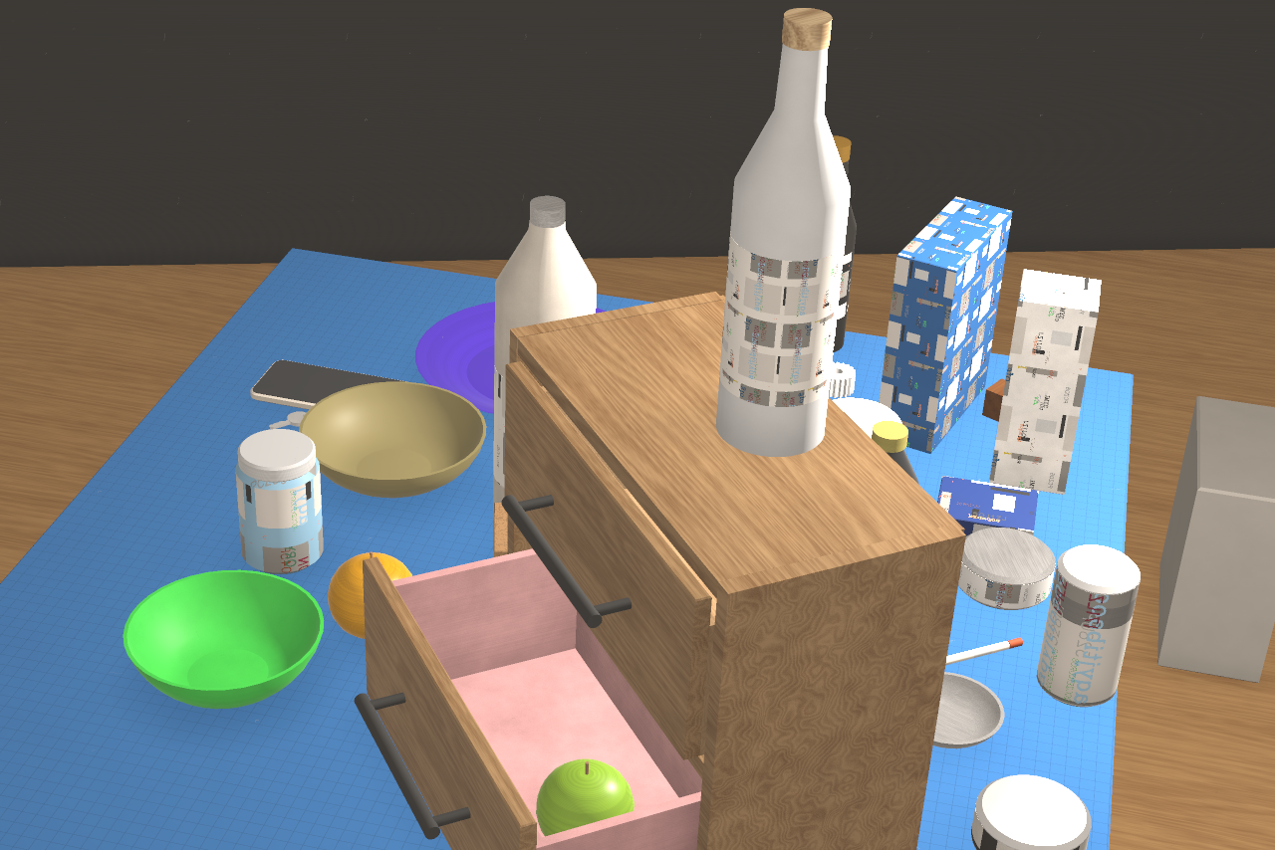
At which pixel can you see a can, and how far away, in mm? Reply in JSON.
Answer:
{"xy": [1088, 625], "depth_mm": 1606}

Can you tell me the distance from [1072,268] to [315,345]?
102.21 inches

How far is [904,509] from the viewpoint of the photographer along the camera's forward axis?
1.330 m

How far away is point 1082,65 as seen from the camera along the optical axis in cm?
419.0

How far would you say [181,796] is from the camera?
4.973 feet

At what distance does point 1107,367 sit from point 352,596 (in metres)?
2.622

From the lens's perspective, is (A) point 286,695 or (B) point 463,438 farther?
(B) point 463,438

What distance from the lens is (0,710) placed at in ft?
5.220

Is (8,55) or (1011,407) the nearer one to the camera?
(1011,407)

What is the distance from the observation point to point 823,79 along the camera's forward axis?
126.4cm

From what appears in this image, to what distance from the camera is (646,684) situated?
4.470 feet

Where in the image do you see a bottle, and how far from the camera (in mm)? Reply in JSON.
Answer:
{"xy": [785, 261], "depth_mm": 1299}

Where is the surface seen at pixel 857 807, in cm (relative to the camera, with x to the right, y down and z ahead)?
(15.2, 26.6, 139.7)

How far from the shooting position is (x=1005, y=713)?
64.66 inches

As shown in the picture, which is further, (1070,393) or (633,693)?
(1070,393)

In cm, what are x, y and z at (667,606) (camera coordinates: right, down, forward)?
(2.0, 11.7, 130.2)

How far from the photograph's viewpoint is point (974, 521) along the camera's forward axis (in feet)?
6.005

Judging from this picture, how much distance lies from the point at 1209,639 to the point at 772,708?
199.0 centimetres

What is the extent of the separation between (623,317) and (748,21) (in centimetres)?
262.9
